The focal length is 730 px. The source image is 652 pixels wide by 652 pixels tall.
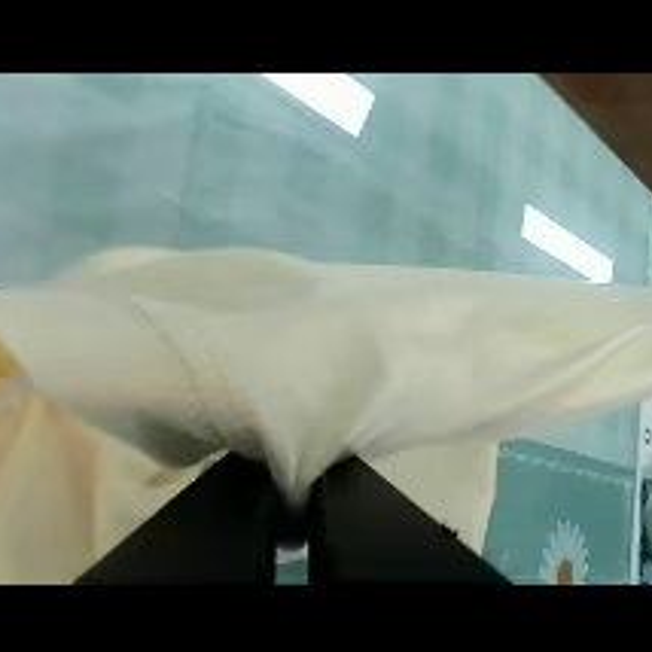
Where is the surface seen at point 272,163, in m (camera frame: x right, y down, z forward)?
(-0.034, -0.105, 0.471)

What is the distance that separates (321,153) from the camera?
503 mm

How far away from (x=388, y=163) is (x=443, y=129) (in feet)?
0.268

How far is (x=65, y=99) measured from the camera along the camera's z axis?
374mm

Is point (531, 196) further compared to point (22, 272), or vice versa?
point (531, 196)

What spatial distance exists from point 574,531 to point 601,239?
12.41 inches

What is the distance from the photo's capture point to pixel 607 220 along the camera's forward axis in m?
0.829

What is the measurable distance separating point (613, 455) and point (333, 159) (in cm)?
51.6

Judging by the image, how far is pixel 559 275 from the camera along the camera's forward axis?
737mm

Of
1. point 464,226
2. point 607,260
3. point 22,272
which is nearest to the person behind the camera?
point 22,272

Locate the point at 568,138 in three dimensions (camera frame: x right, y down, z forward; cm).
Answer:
(25.1, -19.5, 77.2)

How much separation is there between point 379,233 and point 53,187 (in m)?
0.250

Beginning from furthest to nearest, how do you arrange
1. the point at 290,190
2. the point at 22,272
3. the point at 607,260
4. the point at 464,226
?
the point at 607,260
the point at 464,226
the point at 290,190
the point at 22,272

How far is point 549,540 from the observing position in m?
0.714

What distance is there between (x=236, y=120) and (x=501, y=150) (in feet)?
1.003

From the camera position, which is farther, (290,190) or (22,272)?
(290,190)

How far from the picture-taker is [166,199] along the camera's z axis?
41.3 centimetres

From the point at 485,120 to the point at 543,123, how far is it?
111mm

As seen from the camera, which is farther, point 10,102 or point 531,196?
point 531,196

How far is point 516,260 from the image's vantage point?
0.678 meters

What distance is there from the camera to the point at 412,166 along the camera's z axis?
1.879 ft

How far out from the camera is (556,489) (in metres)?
0.728

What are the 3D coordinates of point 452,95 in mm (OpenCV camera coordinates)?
(105, -192, 617)
